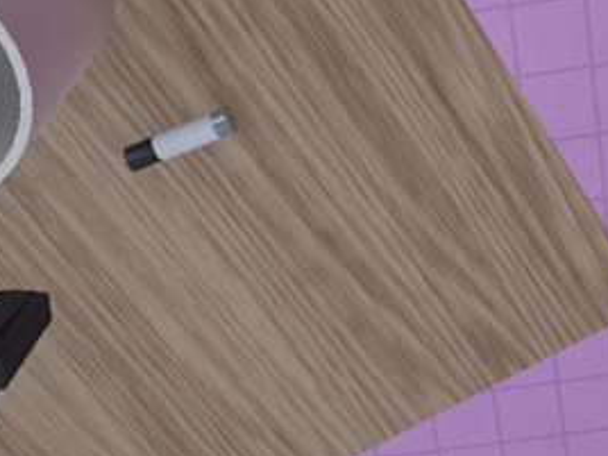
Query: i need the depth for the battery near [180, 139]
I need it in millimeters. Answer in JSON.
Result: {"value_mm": 350}
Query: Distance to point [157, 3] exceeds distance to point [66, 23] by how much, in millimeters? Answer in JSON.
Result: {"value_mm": 55}
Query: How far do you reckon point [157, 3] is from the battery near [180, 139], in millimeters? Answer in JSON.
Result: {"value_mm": 52}
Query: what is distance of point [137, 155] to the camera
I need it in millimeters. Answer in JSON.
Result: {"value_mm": 356}
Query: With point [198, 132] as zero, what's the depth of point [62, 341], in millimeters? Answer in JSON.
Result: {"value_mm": 64}
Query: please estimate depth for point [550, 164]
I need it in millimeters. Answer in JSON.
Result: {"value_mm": 348}
